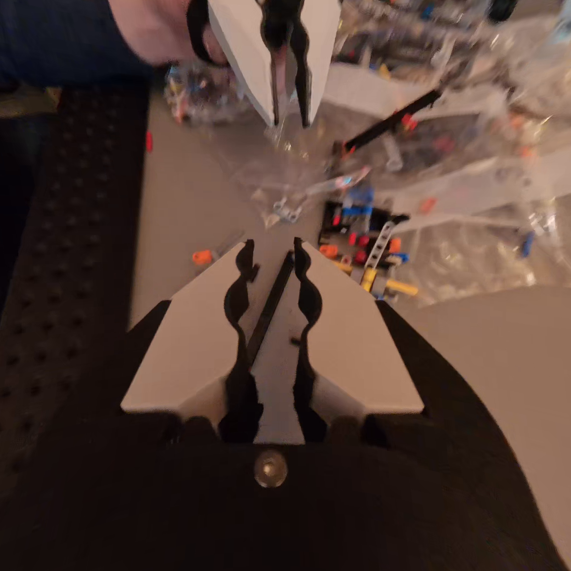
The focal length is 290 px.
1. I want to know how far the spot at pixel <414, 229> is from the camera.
24.1 cm
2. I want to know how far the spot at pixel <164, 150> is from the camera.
28.6 cm
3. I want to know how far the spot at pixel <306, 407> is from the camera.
20.0 cm
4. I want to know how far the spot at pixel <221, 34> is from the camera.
13.2 cm
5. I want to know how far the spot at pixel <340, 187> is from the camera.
20.5 cm
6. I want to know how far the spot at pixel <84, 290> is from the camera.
21.3 cm
